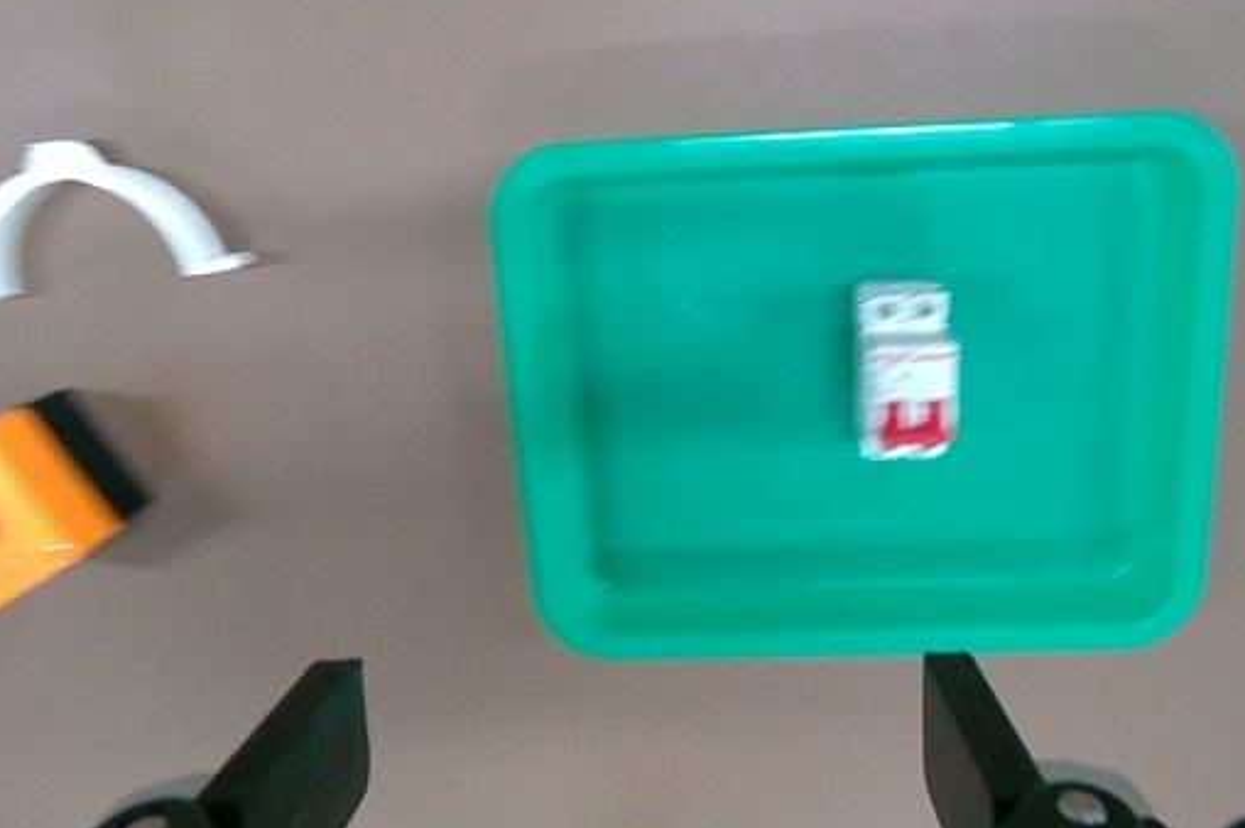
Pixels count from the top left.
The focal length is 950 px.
In reality, the green tray @ (x=653, y=447) is 34cm wide.
From the viewpoint of this photo, the green tray @ (x=653, y=447) is 49cm away.
